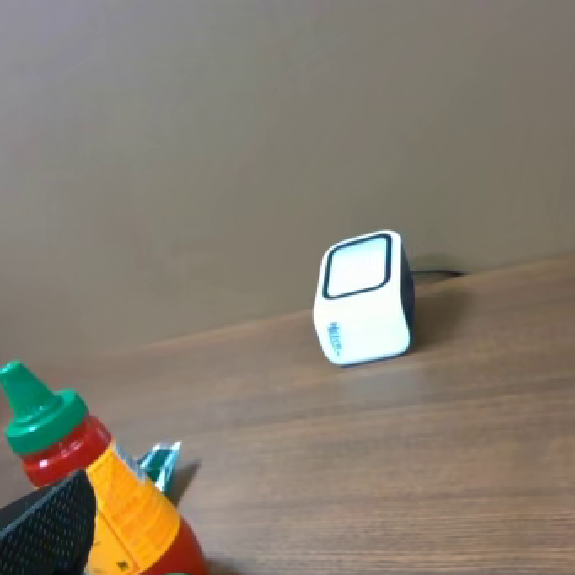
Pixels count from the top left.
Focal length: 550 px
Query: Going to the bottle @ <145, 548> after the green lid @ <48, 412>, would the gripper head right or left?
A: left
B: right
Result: B
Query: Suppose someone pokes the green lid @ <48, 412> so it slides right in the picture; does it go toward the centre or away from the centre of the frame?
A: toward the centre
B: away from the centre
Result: A
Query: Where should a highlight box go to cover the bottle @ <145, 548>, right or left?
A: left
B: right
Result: A
